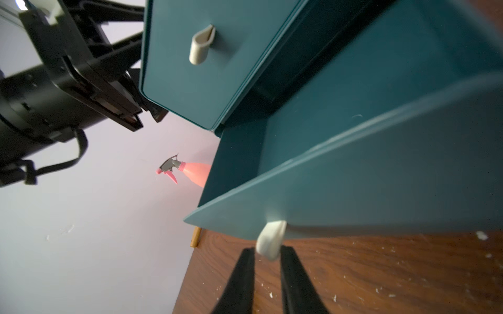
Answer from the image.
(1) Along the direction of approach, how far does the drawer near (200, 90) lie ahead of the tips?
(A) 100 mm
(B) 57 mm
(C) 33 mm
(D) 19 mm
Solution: A
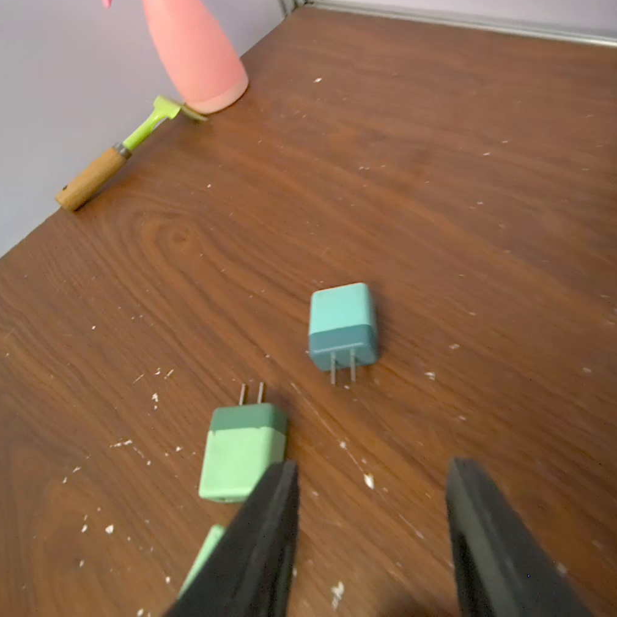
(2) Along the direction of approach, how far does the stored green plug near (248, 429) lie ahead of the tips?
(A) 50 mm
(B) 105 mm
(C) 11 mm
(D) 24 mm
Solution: B
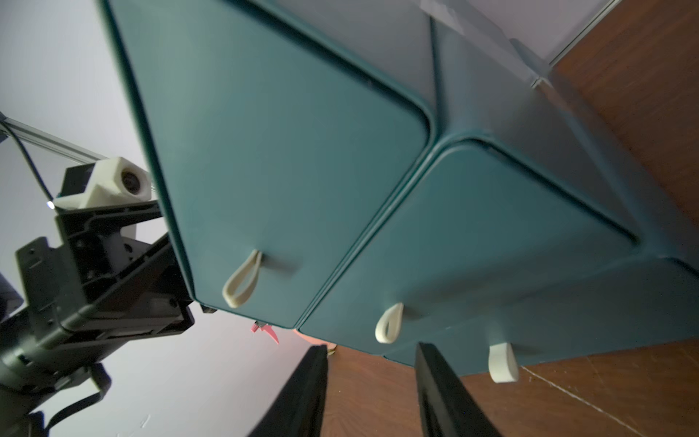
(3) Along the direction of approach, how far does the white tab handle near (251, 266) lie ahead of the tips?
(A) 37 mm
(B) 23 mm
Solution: B
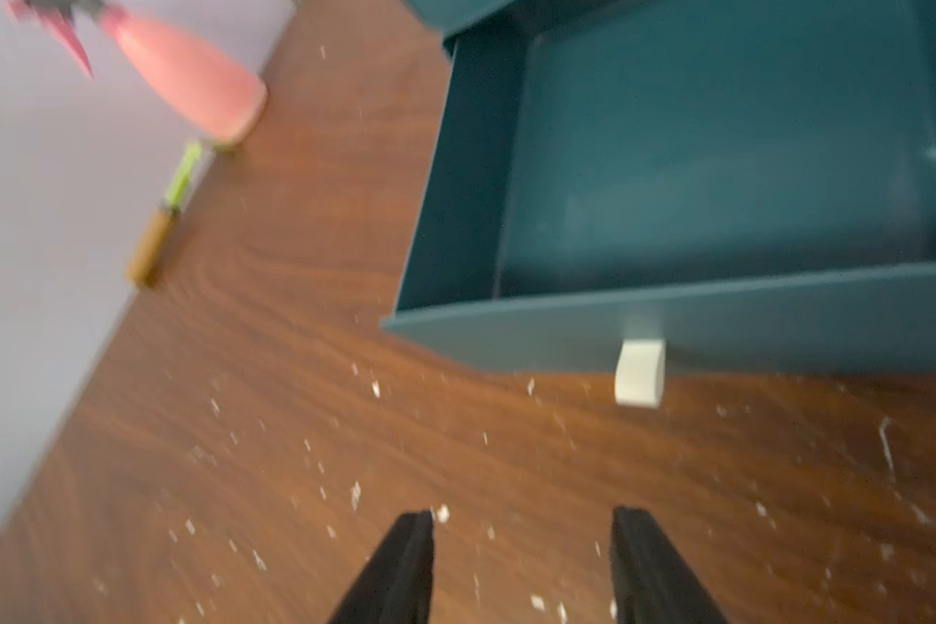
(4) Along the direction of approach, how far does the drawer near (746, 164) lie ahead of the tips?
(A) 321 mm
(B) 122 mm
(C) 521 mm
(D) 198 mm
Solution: B
